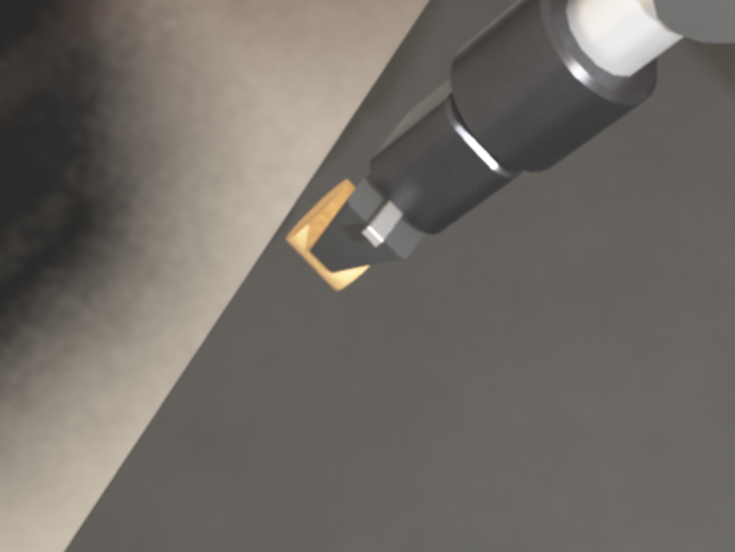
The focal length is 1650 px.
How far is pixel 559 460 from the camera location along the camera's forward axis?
36.49 inches

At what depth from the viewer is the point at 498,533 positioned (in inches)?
35.86

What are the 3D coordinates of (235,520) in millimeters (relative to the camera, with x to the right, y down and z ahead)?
(-74, 138, 927)

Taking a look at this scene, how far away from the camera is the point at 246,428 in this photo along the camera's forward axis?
3.124 feet

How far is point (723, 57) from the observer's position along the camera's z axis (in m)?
1.039

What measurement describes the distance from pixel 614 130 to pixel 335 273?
0.277 meters

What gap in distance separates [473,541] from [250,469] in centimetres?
13.3

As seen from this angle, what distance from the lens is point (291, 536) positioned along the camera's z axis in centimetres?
92.0

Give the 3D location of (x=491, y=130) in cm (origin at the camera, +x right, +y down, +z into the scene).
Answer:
(5.3, -6.3, 71.4)

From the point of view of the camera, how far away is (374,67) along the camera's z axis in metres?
2.039

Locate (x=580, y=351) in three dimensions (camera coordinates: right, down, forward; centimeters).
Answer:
(12.3, 4.3, 95.6)

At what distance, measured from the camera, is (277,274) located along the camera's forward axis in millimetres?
997

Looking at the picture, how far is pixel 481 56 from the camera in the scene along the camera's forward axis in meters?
0.712

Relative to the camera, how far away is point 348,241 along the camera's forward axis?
0.782 meters
